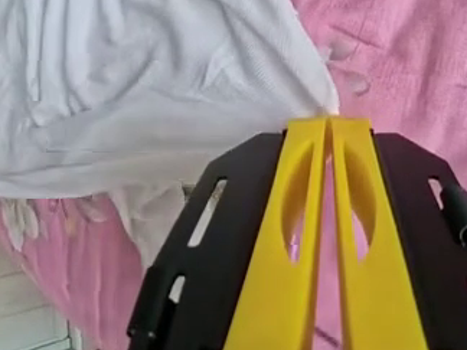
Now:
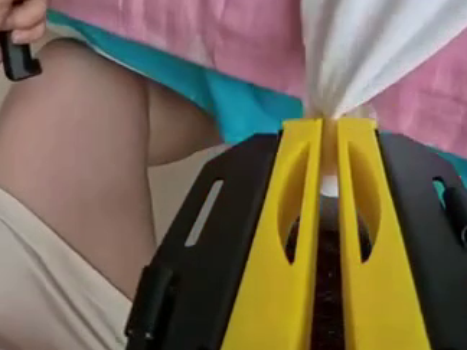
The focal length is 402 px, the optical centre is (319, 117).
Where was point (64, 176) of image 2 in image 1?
out of view
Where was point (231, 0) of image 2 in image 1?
out of view
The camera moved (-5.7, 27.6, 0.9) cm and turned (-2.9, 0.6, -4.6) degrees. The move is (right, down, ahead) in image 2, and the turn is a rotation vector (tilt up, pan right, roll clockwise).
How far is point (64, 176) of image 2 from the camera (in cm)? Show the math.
Same point in image 1: out of view, so can't triangulate
Depth ~ 33.8 cm
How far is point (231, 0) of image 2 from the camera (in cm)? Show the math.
Same point in image 1: out of view, so can't triangulate
Depth ~ 25.3 cm
